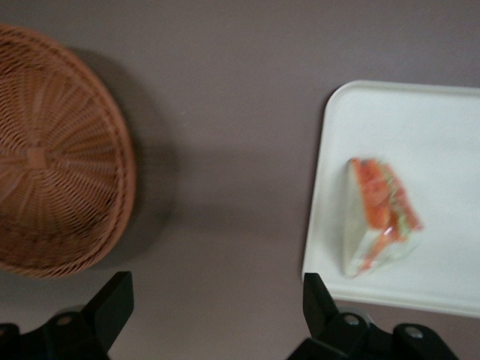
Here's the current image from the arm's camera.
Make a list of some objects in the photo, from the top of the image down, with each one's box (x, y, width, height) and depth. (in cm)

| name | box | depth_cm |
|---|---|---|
| brown wicker basket | [0, 25, 136, 253] | 37.2 |
| white tray | [302, 81, 178, 235] | 32.6 |
| wrapped sandwich | [344, 158, 79, 118] | 26.6 |

